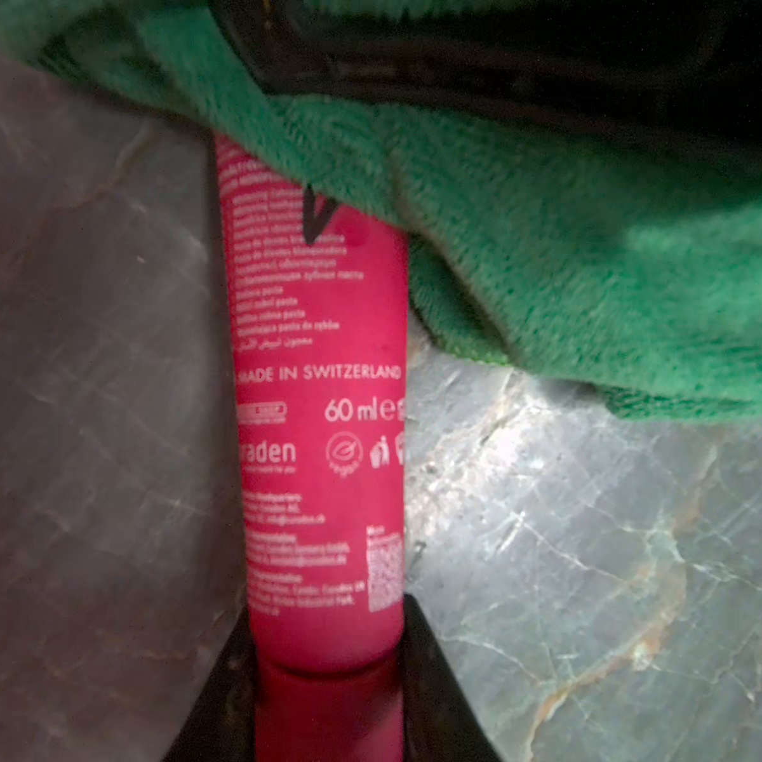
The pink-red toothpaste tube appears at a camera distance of 3 inches.
